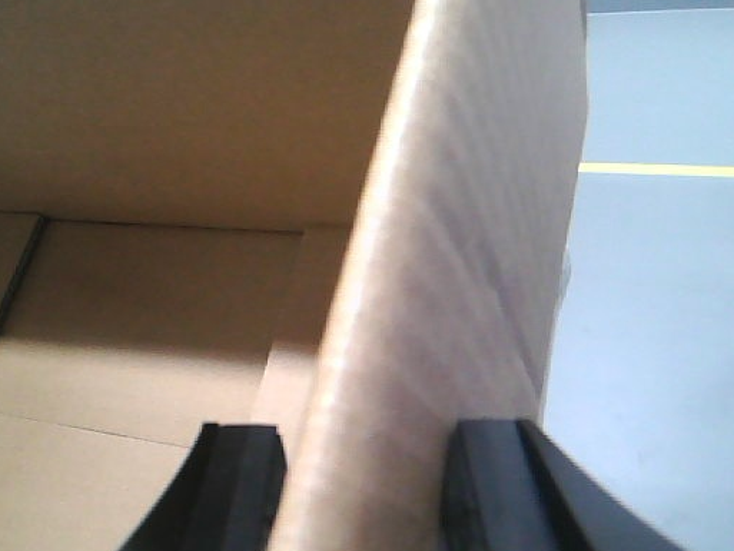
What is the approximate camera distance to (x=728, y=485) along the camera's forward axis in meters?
1.051

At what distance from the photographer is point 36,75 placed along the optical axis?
0.929 ft

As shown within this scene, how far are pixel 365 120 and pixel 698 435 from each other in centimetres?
97.3

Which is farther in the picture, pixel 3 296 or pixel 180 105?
pixel 3 296

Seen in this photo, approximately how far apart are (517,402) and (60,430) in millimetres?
279

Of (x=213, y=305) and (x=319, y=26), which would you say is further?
(x=213, y=305)

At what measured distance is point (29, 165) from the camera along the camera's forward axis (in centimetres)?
35.6

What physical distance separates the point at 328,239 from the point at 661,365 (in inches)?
33.95

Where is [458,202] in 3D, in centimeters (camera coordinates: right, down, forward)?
(1.5, -1.2, 11.6)

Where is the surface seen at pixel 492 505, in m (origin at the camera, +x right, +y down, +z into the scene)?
(0.015, 0.028, 0.087)

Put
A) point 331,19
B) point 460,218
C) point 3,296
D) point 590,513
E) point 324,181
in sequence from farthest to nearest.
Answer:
1. point 3,296
2. point 324,181
3. point 331,19
4. point 460,218
5. point 590,513

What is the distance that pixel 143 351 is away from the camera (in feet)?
1.215

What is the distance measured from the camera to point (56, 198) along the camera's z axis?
1.282 ft

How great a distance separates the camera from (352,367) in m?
0.087

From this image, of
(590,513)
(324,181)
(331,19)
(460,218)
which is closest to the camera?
(590,513)

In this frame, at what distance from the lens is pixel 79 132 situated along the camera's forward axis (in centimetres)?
32.0

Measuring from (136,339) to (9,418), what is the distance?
78 millimetres

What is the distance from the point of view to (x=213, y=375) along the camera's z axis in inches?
13.97

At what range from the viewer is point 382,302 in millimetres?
93

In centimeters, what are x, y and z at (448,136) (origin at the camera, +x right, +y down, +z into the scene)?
(1.3, -2.2, 11.1)

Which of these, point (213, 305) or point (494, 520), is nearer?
point (494, 520)

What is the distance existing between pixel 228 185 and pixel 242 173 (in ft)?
0.048

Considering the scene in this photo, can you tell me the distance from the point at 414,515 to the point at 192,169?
0.856ft
